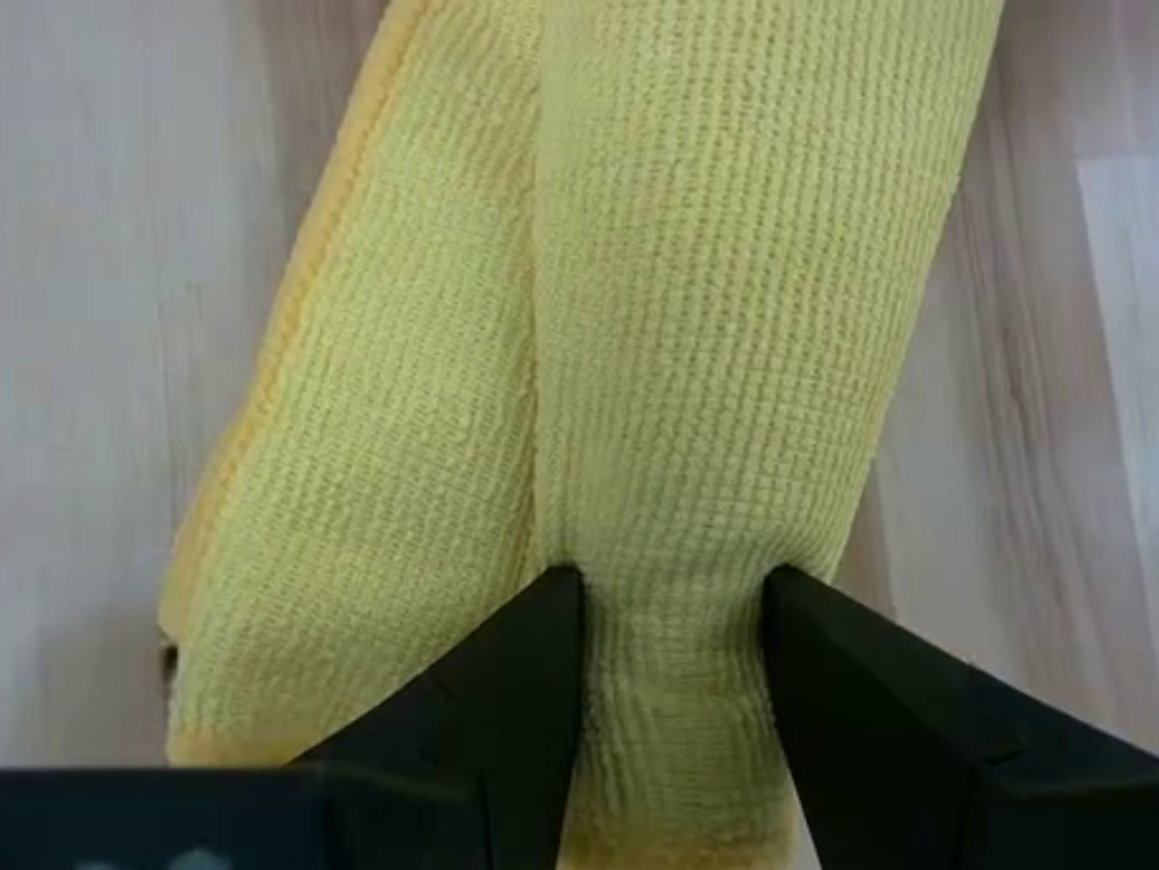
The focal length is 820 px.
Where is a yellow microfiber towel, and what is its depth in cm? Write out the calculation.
Pixel: (607, 280)
Endpoints: (278, 309), (868, 459)
Size in the image = sqrt((868 - 278)^2 + (459 - 309)^2) = 609 px
True size ≈ 7.5 cm
Depth = focal length * true size / size in the image = 820 * 7.5 / 609 = 10.1 cm
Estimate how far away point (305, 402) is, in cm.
10.1
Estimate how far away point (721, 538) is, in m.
0.10
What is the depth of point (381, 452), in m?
0.10
